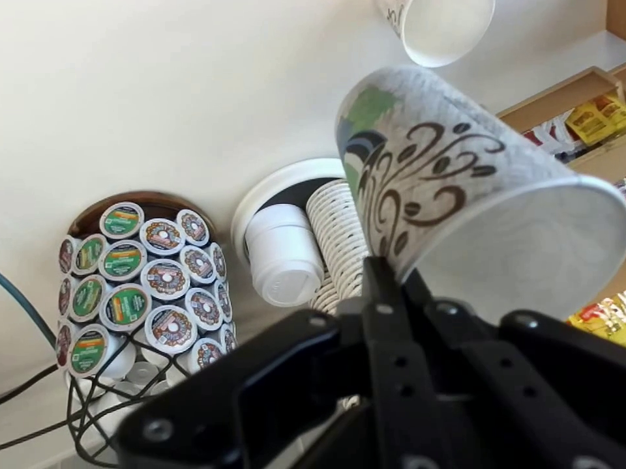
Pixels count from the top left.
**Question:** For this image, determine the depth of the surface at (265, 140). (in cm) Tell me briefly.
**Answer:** That's 58.6 cm.

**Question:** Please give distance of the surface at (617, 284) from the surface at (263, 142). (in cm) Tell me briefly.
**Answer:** I'd say 40.3 cm.

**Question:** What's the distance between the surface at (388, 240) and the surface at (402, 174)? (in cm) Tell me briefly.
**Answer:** The distance is about 2.4 cm.

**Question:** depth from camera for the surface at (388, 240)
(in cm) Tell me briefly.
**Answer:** That's 15.6 cm.

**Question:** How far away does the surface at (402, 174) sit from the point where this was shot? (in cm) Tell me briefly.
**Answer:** I'd say 16.3 cm.

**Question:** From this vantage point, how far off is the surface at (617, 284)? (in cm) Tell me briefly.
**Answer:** Its depth is about 45.5 cm.

